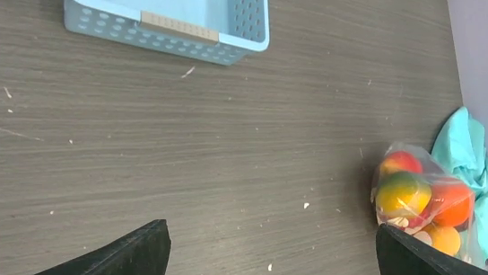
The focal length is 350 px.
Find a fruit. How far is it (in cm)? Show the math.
Pixel: (404, 193)
Edges: (376, 195), (431, 195)
Apparent size = 431 - 376 = 55 px
Physical size: about 7.4 cm
Depth = focal length * physical size / apparent size = 350 * 7.4 / 55 = 47.1 cm
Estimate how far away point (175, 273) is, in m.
0.398
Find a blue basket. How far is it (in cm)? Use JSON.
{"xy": [202, 15], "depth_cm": 45.1}
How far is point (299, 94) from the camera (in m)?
0.534
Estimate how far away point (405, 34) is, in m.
0.718
